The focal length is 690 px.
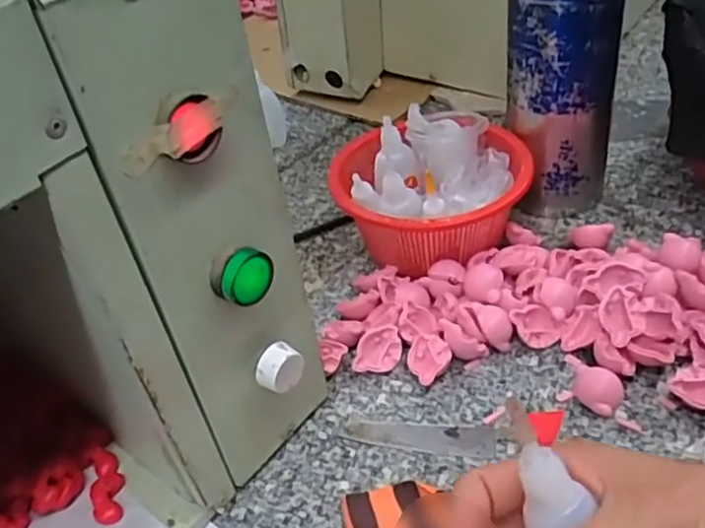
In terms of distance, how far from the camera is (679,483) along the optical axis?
23.1cm

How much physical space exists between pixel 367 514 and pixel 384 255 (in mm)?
214

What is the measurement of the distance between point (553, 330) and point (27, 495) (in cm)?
33.4

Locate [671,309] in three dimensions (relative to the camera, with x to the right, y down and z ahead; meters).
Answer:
(0.196, 0.028, 0.421)

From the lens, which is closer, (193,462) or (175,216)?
(175,216)

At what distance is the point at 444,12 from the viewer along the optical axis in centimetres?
72.2

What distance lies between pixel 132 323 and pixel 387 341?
203 millimetres

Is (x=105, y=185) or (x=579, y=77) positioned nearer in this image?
(x=105, y=185)

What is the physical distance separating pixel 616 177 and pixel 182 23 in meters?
0.444

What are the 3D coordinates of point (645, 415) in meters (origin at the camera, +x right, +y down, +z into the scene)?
(0.174, 0.090, 0.407)

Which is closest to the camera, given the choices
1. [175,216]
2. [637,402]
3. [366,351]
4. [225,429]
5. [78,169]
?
[78,169]

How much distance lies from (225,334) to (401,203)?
0.197 metres

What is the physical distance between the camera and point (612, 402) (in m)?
0.411

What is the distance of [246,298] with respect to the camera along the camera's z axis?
1.075 ft

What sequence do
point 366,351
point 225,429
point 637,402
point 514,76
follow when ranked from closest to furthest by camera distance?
point 225,429 → point 637,402 → point 366,351 → point 514,76

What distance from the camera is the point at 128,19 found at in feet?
0.815

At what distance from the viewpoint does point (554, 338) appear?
0.454 meters

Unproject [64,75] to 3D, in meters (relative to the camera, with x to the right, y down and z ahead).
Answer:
(-0.100, -0.066, 0.238)

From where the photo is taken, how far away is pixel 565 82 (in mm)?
489

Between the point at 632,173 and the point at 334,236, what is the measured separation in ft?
0.875

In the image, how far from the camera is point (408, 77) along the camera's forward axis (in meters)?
0.787

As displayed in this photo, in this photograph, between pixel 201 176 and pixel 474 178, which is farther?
pixel 474 178

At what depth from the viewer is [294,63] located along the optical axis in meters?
0.756
